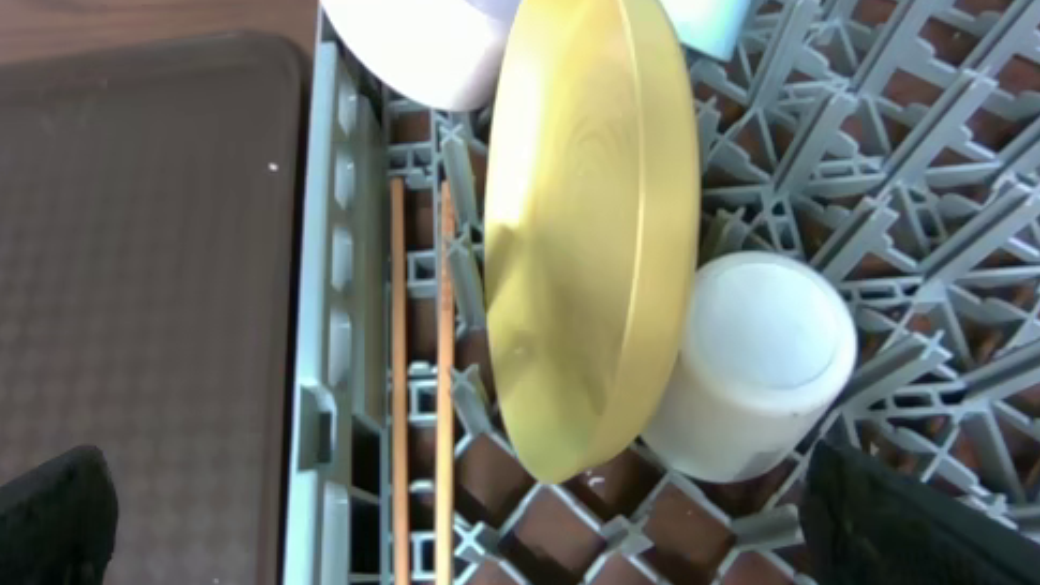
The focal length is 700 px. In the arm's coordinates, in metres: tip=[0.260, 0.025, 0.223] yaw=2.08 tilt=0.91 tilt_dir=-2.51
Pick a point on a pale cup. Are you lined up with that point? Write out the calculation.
Pale cup: pixel (751, 361)
Going straight down, the gripper lands at: (524, 574)
Error right in the image ≈ 0.080 m
Error up in the image ≈ 0.059 m
Image right, in the arm's axes = (cos(yaw), sin(yaw)) = (cos(2.08), sin(2.08)) = (-0.487, 0.873)
Image up, in the arm's axes = (-sin(yaw), cos(yaw)) = (-0.873, -0.487)
Move = error right · image right + error up · image up = 0.080 · (-0.487, 0.873) + 0.059 · (-0.873, -0.487) = (-0.090, 0.041) m
Goal = tip + move = (0.260, 0.025) + (-0.090, 0.041) = (0.170, 0.066) m
Length of the move = √((-0.090)² + 0.041²) = 0.099 m
Lined up (within 0.02 m)? 0.099 ≥ 0.02, so no
